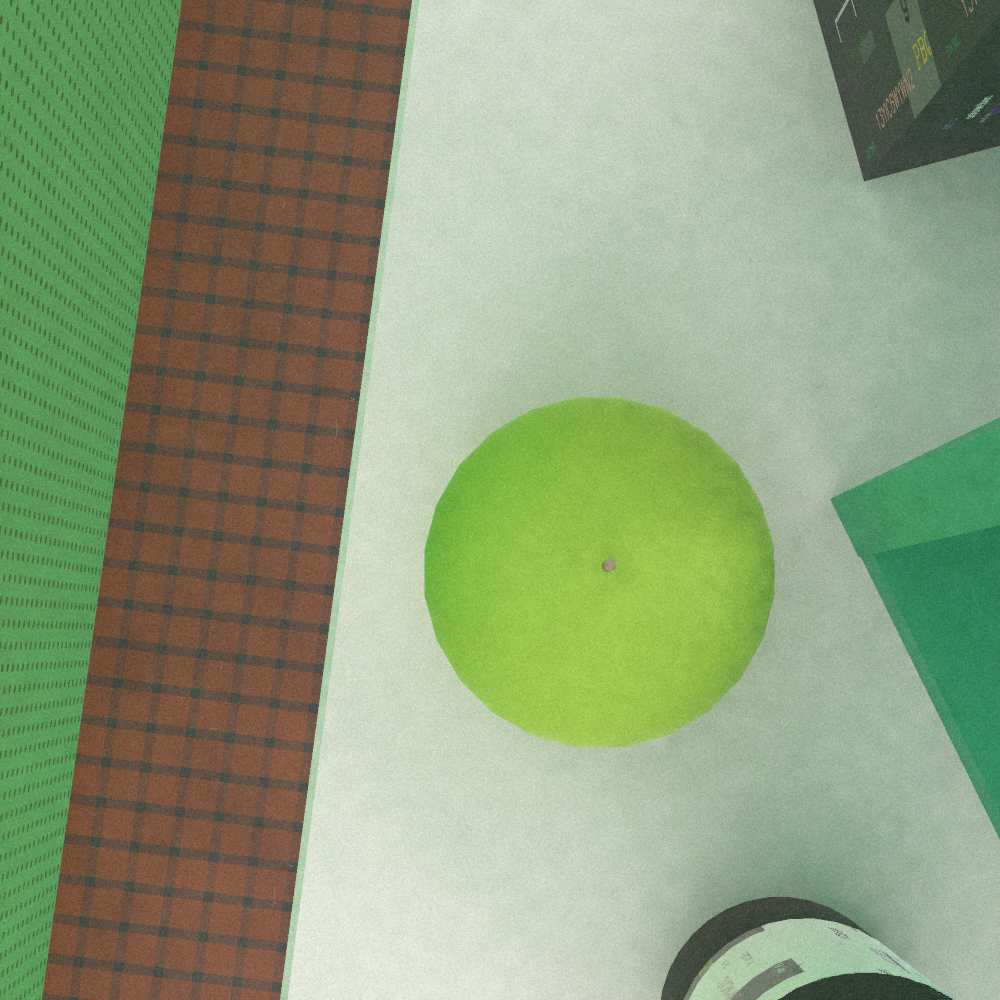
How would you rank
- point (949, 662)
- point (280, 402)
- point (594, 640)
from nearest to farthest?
point (594, 640) < point (949, 662) < point (280, 402)

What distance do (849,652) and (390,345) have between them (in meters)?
0.138

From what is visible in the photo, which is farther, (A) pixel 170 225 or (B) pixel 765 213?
(A) pixel 170 225

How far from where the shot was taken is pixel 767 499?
50.9 cm

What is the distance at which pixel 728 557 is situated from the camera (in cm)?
44.1

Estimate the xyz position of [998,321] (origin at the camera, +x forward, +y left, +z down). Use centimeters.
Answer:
(51.2, -12.5, -4.5)

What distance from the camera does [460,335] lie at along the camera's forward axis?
51.1 centimetres

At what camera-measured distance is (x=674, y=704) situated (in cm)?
44.6

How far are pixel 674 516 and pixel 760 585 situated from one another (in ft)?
0.095

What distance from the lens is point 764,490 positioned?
0.509m

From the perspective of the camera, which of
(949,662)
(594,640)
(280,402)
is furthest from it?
(280,402)

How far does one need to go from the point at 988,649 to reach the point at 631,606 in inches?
4.22

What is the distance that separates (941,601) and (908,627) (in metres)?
0.010

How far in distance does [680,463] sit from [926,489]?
0.193 feet

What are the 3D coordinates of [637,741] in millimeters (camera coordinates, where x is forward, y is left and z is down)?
(460, -31, 55)

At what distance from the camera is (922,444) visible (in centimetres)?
51.0

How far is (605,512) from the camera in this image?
17.13 inches

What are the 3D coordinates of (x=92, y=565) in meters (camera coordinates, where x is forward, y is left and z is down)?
(1.254, 0.251, 0.040)

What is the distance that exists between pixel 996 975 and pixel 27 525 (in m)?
0.687

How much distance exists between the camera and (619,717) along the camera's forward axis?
44.5 centimetres

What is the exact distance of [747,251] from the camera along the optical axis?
51.3 cm

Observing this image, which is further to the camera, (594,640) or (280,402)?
(280,402)

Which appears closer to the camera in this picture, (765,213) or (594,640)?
(594,640)
